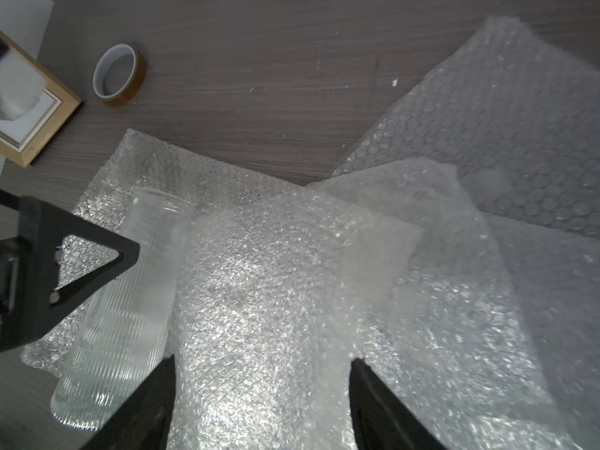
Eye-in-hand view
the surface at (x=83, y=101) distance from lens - 14.5 in
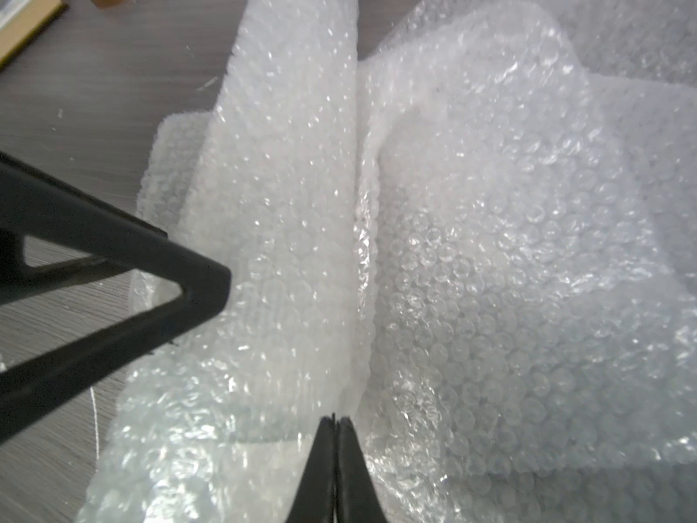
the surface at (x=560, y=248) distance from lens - 6.0 in
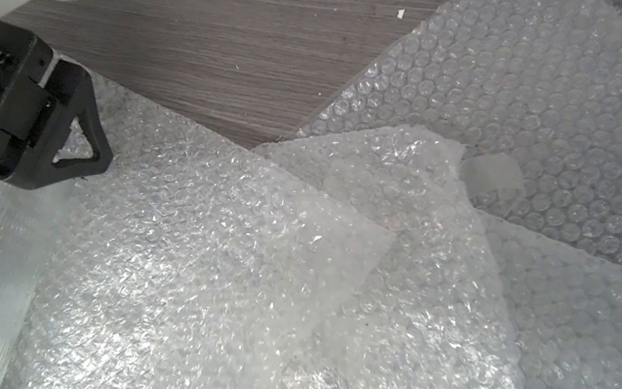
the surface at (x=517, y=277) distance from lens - 8.4 in
